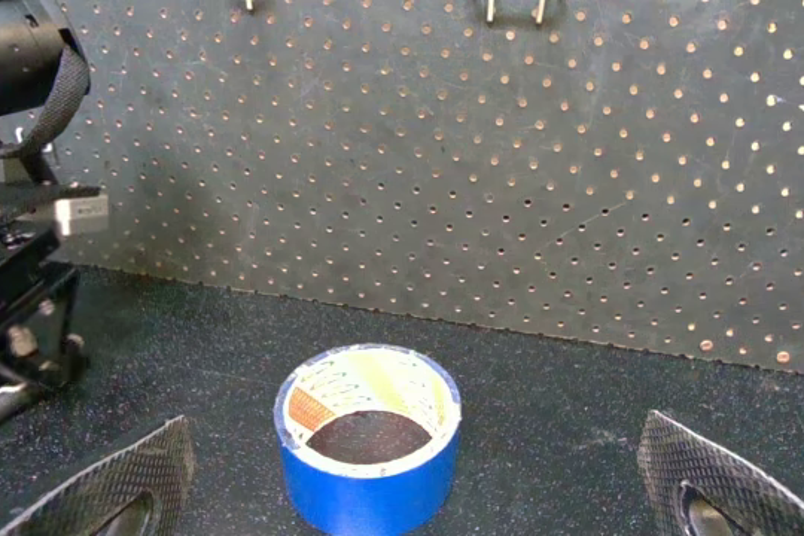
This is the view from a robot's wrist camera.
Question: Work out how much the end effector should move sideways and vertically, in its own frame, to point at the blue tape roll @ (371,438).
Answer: 1.2 in to the left, 5.8 in down

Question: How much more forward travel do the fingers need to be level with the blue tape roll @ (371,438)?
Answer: 5.2 in

